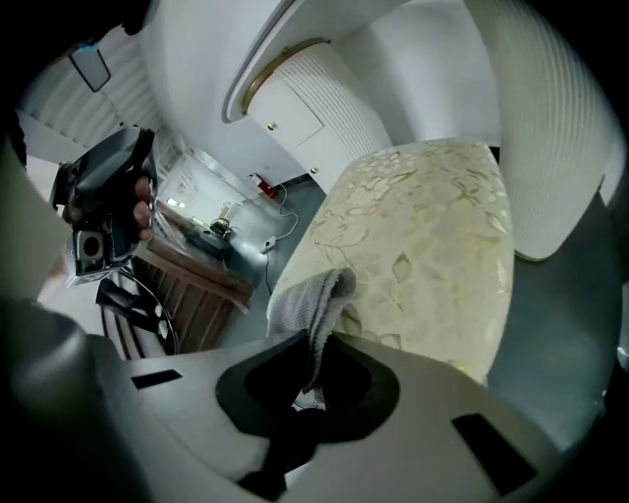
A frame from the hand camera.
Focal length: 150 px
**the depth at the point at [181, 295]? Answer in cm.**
approx. 108.3 centimetres

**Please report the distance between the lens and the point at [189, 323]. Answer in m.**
approx. 1.059 metres

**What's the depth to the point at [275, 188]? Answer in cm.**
approx. 204.7 centimetres

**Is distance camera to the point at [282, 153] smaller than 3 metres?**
yes

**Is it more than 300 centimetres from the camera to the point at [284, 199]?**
no

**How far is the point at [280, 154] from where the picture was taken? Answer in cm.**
approx. 136.1 centimetres

